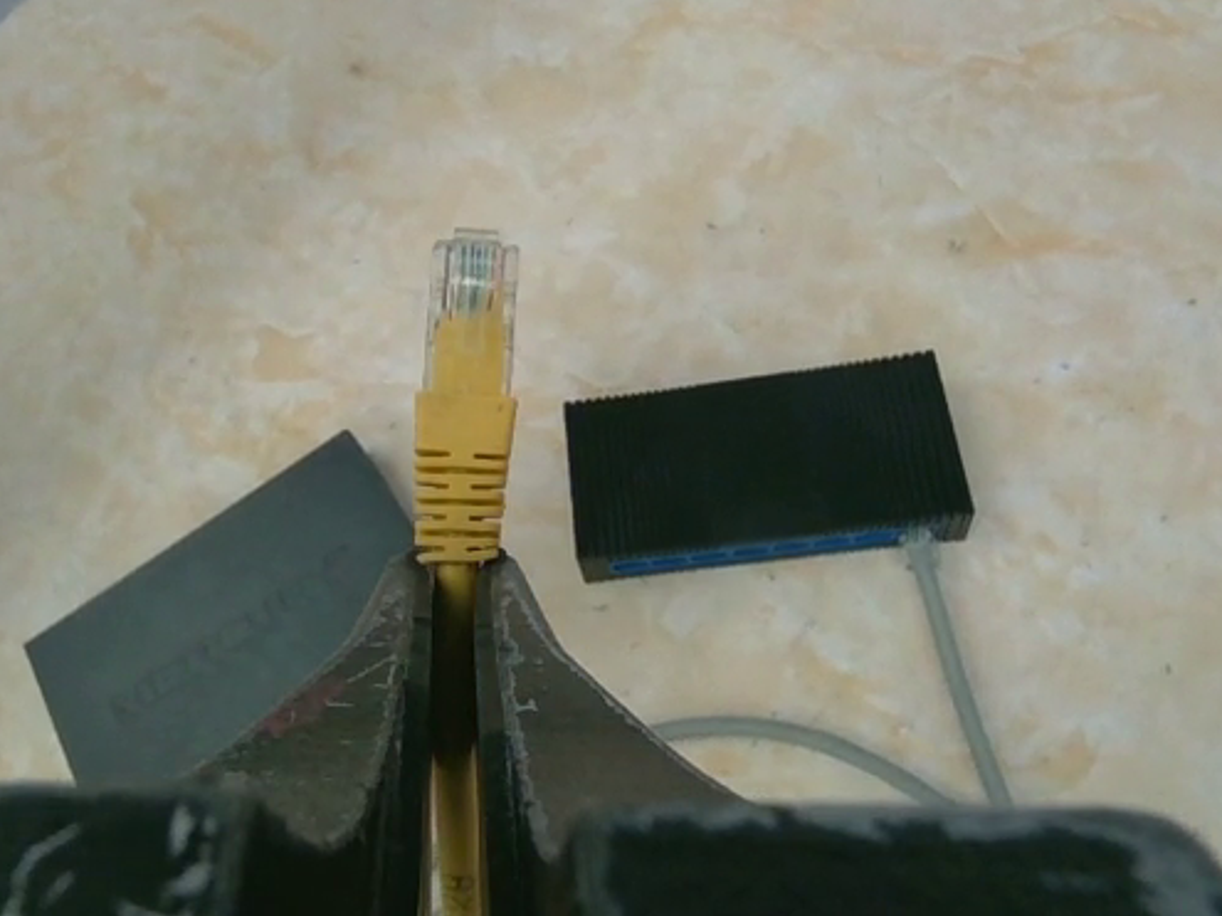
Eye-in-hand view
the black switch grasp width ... 0.07 metres
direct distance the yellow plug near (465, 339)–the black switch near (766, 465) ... 0.27 metres
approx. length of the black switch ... 0.14 metres
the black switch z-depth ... 0.39 metres
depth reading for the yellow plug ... 0.14 metres
